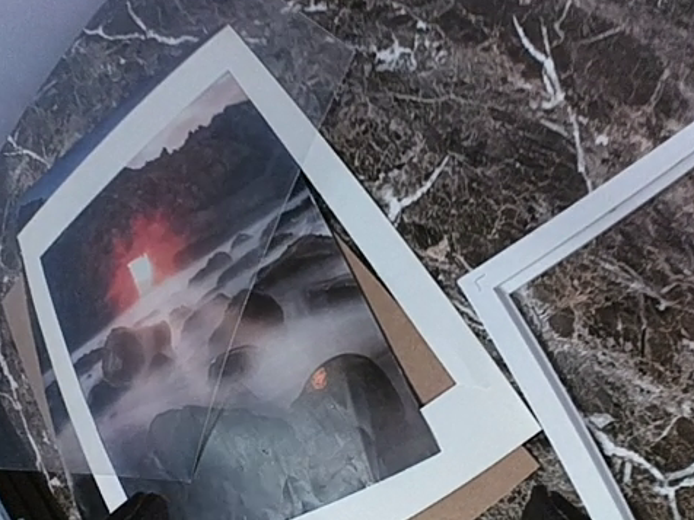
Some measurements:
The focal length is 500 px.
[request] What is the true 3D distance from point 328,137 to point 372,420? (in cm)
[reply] 19.1 centimetres.
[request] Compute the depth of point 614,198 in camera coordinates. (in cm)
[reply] 26.2 centimetres.
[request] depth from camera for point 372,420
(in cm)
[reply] 28.2 centimetres.
